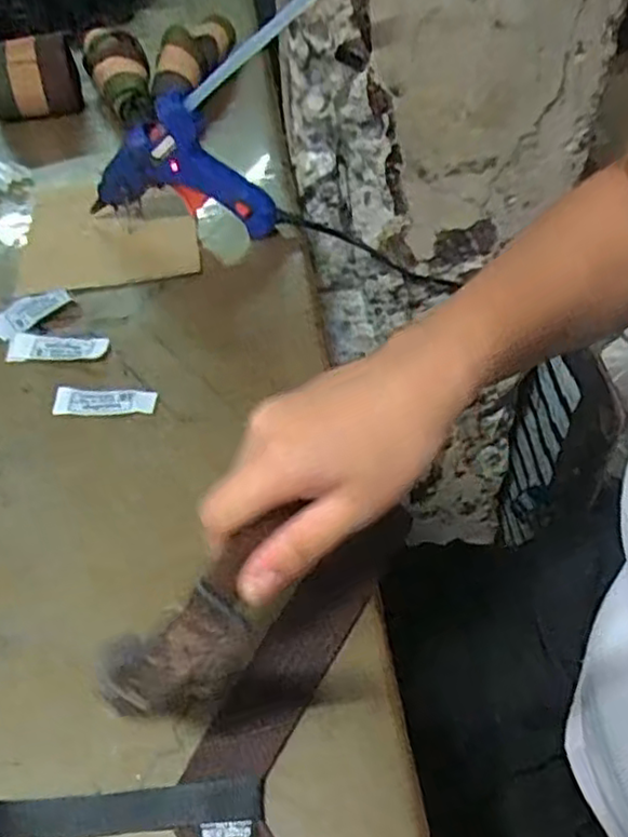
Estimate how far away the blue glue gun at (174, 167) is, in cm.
49.8
